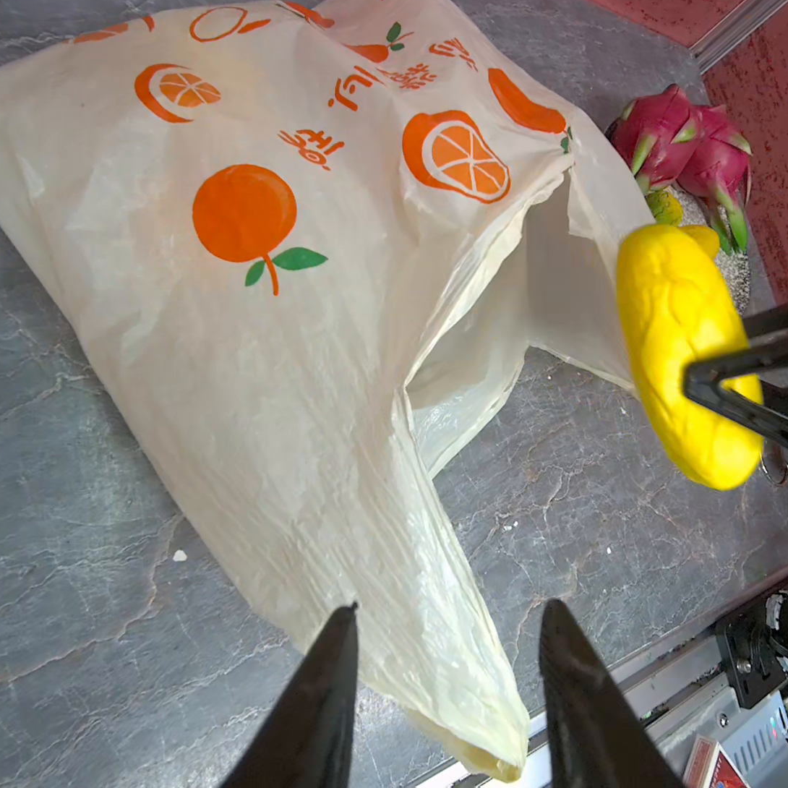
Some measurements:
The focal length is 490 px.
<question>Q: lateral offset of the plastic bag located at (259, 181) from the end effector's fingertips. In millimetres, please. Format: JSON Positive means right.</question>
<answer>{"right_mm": -76}</answer>
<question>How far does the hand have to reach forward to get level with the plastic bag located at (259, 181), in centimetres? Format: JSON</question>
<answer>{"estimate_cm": 14.2}</answer>
